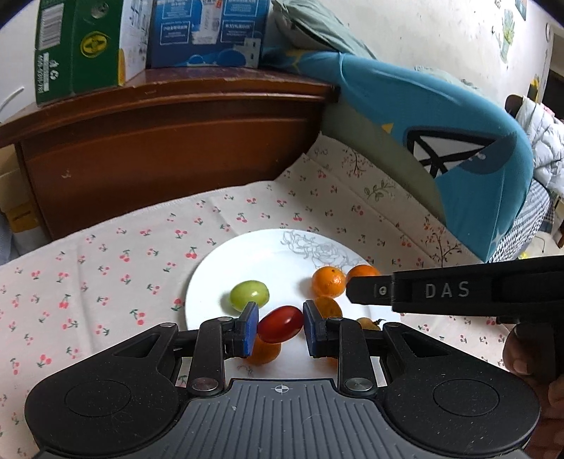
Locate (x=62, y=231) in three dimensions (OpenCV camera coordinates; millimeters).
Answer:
(-324, -18, 286)

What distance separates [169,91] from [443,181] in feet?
1.071

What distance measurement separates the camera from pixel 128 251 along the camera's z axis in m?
0.258

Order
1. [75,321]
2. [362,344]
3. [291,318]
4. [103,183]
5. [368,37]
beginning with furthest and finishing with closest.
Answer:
1. [368,37]
2. [103,183]
3. [75,321]
4. [291,318]
5. [362,344]

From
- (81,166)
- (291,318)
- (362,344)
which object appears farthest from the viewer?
(81,166)

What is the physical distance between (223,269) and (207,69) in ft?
1.187

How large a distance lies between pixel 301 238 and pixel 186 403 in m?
0.262

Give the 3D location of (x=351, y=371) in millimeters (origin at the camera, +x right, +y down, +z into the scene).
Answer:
(20, 36, 67)

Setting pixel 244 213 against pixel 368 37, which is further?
pixel 368 37

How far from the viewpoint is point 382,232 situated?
12.93 inches

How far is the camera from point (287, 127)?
374 mm

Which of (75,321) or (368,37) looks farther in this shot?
(368,37)

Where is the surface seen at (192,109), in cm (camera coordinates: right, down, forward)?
(-11.4, -16.9, 28.8)

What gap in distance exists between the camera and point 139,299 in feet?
0.724

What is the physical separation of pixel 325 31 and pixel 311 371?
20.03 inches

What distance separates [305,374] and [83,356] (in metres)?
0.193

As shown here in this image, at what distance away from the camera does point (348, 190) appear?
353 mm

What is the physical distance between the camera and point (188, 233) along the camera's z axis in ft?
0.979

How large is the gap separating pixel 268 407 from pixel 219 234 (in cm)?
26.8

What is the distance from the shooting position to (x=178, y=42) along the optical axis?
389 mm

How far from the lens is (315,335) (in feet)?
0.343

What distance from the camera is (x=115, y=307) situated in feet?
0.681

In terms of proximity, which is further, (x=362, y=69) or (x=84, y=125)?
(x=362, y=69)
